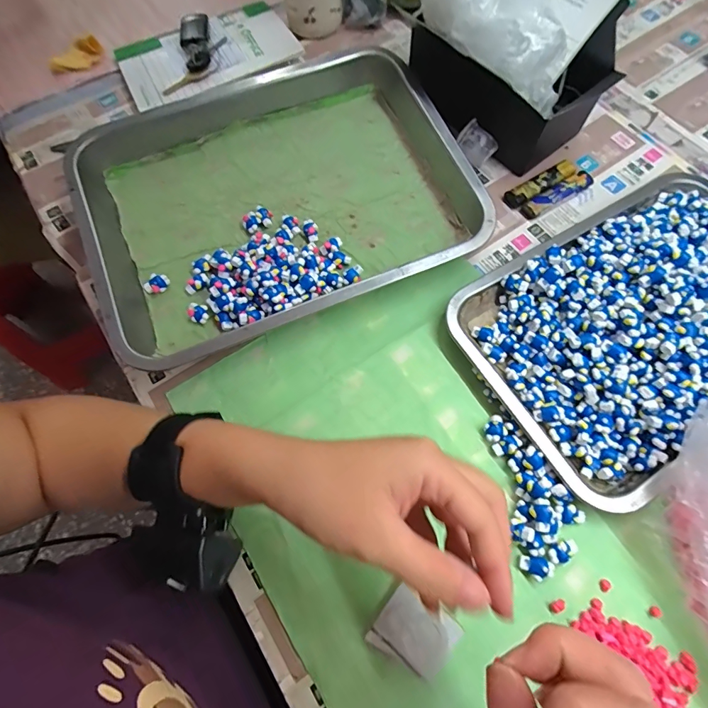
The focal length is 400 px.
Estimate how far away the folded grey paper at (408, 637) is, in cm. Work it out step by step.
Edges: (381, 609), (450, 654)
True size ≈ 5.5 cm
Size in the image = √((450 − 381)² + (654 − 609)²) = 82 px
Depth = focal length × true size / size in the image = 400 × 5.5 / 82 = 26.8 cm
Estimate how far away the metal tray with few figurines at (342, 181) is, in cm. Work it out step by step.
Edges: (88, 268), (459, 147)
True size ≈ 38.4 cm
Size in the image = √((459 − 88)² + (268 − 147)²) = 390 px
Depth = focal length × true size / size in the image = 400 × 38.4 / 390 = 39.4 cm
